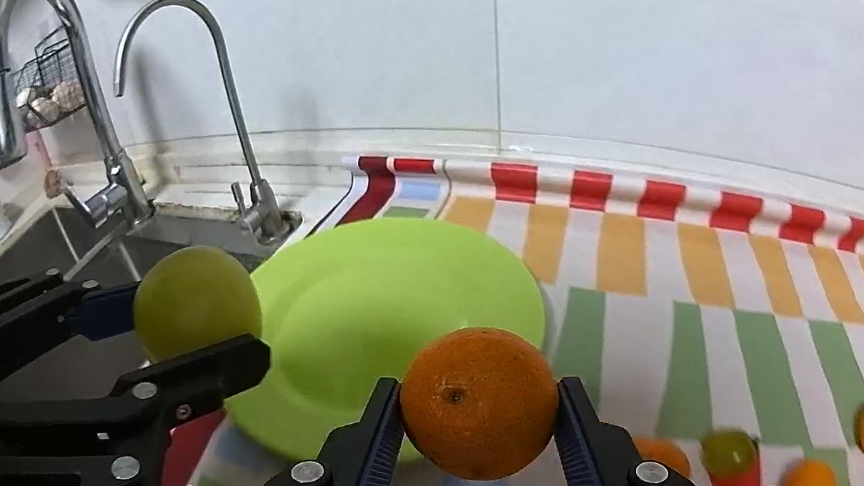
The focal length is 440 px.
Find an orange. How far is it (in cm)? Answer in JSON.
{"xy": [477, 392], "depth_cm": 9.9}
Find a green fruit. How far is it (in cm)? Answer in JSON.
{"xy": [727, 451], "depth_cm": 18.4}
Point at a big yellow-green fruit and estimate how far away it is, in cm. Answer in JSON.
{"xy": [195, 299], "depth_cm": 12.2}
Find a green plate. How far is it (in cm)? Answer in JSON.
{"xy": [354, 299], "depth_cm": 30.9}
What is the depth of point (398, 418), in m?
0.106
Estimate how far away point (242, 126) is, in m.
0.349
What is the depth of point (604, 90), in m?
0.348
